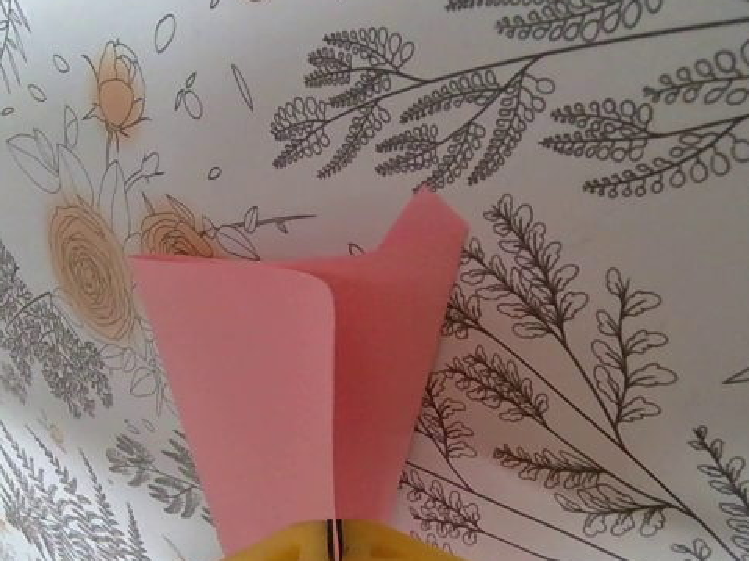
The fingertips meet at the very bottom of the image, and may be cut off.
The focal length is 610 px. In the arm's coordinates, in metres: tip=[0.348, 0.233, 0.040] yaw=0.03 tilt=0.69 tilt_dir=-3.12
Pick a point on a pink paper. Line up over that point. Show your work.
Pink paper: at (330, 322)
Spot straight below the gripper: (430, 460)
Gap right in the picture ≈ -0.011 m
Gap up in the picture ≈ 0.030 m
Picture right, in the arm's axes = (cos(yaw), sin(yaw)) = (cos(0.03), sin(0.03)) = (1.000, 0.030)
Picture up, in the arm's axes = (-sin(yaw), cos(yaw)) = (-0.030, 1.000)
Move = gap right × picture right + gap up × picture up = -0.011 × (1.000, 0.030) + 0.030 × (-0.030, 1.000) = (-0.012, 0.030) m
New position = tip + move = (0.348, 0.233) + (-0.012, 0.030) = (0.336, 0.263) m
Length of the move = √((-0.012)² + 0.030²) = 0.032 m
Lined up already (within 0.02 m)? 0.032 ≥ 0.02, so no
